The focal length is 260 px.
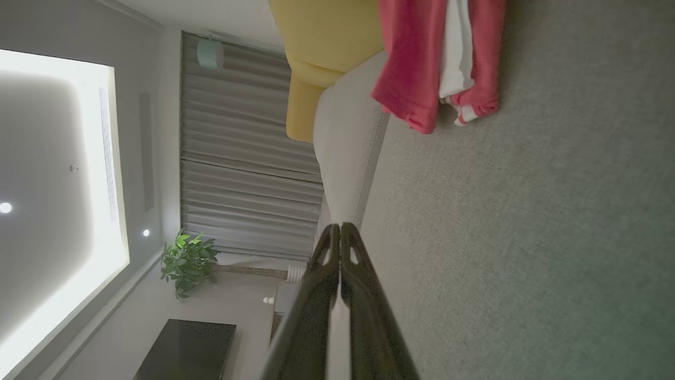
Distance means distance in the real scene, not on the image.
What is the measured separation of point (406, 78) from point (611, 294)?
181 millimetres

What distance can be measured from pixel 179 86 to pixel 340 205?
3413mm

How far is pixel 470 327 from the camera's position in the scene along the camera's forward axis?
0.159 meters

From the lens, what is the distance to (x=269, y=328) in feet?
9.546

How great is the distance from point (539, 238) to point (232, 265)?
386.9 cm

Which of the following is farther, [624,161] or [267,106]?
[267,106]

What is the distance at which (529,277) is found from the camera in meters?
0.128

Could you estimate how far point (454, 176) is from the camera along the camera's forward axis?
7.60 inches

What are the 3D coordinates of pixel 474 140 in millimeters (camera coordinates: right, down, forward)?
(94, -49, 179)

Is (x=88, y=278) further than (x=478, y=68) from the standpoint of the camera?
Yes

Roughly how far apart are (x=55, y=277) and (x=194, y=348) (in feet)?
4.329

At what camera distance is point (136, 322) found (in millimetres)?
2624

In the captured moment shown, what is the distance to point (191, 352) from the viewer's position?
7.846ft

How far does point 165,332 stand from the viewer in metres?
2.514

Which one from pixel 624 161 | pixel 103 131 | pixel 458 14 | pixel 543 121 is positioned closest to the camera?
pixel 624 161

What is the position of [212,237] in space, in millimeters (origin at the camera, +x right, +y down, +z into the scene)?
(-1922, 404, 3969)

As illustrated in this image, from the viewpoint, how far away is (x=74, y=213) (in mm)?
2234

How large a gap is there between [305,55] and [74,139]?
228.2 cm

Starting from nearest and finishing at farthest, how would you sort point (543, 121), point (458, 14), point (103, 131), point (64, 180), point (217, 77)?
point (543, 121), point (458, 14), point (64, 180), point (103, 131), point (217, 77)

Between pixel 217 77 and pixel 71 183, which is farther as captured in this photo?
pixel 217 77

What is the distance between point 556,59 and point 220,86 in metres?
3.771

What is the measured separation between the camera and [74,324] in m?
2.284

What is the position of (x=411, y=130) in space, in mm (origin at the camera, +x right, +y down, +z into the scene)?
(79, -86, 279)
